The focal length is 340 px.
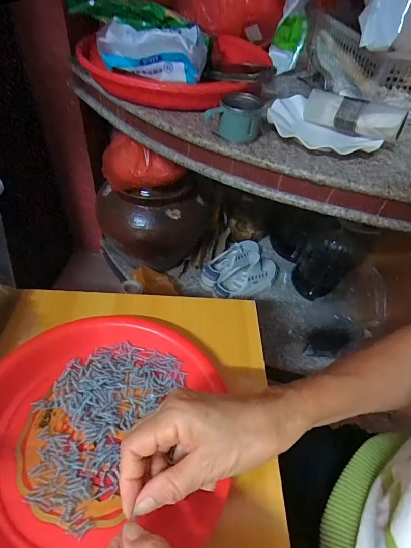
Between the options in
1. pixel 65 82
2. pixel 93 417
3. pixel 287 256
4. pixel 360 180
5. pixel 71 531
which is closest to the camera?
pixel 71 531

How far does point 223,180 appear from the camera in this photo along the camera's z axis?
56.0cm

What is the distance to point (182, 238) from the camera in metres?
0.990

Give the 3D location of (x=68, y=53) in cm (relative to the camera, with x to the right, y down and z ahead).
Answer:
(-27.9, -44.9, 69.8)

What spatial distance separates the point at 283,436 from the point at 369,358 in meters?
0.122

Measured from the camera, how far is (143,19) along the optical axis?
60.7 centimetres

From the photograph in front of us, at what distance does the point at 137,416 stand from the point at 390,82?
622mm

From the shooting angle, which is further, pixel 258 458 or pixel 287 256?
pixel 287 256

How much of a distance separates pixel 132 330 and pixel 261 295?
663mm

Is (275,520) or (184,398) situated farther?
(275,520)

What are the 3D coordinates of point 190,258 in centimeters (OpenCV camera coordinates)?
(-4.4, -4.6, 101.4)

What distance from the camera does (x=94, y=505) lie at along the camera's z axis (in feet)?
0.903

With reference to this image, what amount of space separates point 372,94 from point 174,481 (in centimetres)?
62.8

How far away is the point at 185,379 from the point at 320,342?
65.5 centimetres

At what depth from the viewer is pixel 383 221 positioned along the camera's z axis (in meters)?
0.509

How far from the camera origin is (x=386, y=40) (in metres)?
0.610

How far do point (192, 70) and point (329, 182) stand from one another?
0.275 m

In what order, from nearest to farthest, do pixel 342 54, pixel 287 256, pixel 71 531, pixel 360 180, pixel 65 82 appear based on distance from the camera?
pixel 71 531, pixel 360 180, pixel 342 54, pixel 65 82, pixel 287 256

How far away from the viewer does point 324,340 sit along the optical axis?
3.013ft

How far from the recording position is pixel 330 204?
0.516m

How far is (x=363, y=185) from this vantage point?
19.05 inches

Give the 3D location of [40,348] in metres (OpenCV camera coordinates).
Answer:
(-0.166, 0.075, 0.346)
